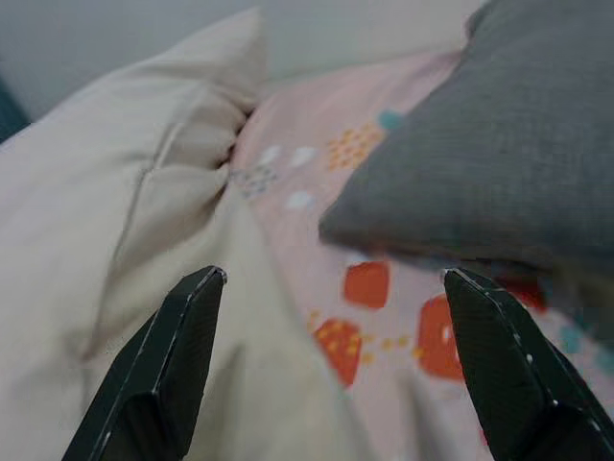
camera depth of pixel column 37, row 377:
12 cm
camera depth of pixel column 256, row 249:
25 cm
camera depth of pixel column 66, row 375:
12 cm
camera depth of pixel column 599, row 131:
20 cm
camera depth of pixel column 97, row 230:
17 cm
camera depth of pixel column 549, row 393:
7 cm
